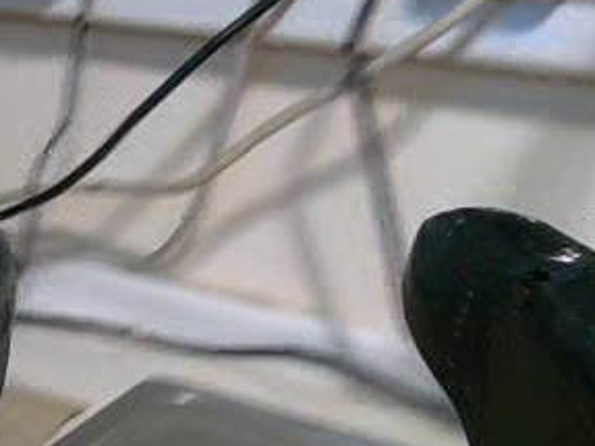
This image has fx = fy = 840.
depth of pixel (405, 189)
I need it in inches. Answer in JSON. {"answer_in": 19.9}
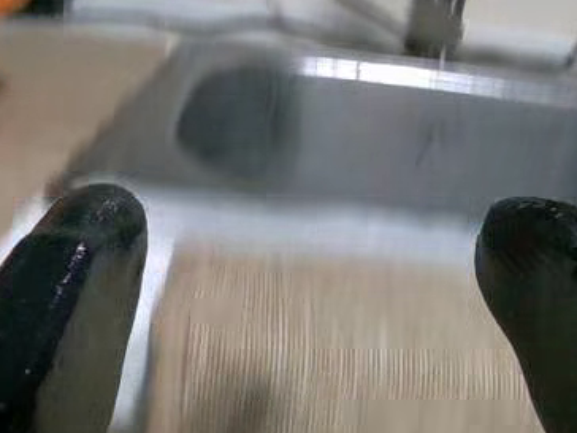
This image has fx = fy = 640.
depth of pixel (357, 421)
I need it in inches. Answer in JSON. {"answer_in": 7.1}
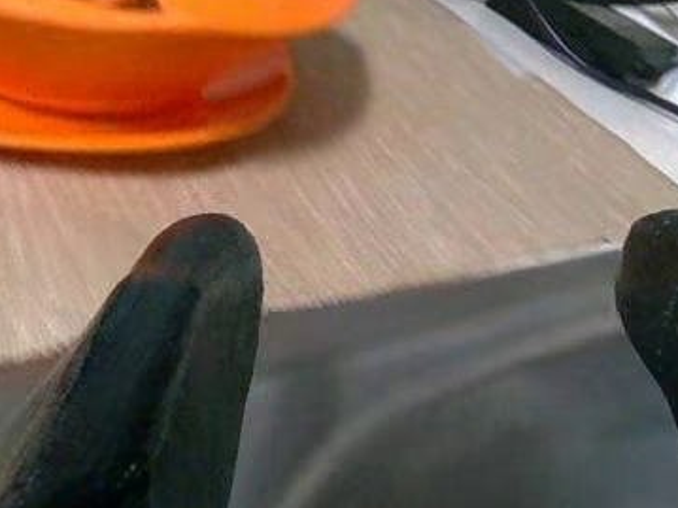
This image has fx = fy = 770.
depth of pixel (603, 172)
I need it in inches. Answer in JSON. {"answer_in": 14.2}
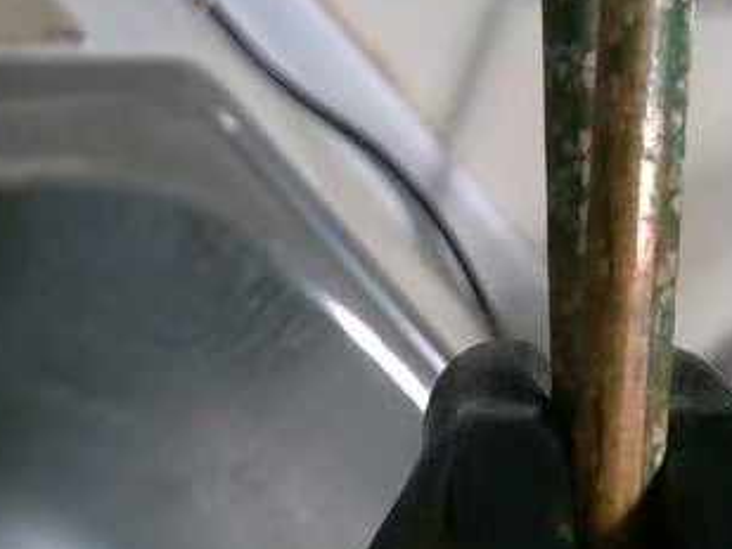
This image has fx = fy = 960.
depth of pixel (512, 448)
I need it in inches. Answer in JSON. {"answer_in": 2.7}
